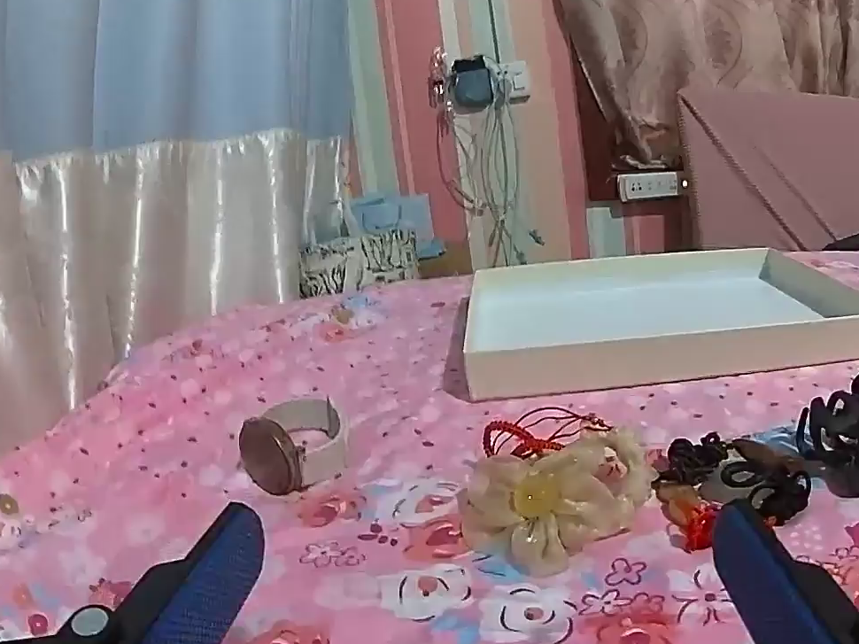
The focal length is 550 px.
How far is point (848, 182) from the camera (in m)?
1.100
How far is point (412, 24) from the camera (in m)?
1.122
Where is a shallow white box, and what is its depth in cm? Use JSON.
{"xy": [645, 320], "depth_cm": 46.4}
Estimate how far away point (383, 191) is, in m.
1.272
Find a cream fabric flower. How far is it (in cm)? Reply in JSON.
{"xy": [576, 495], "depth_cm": 21.4}
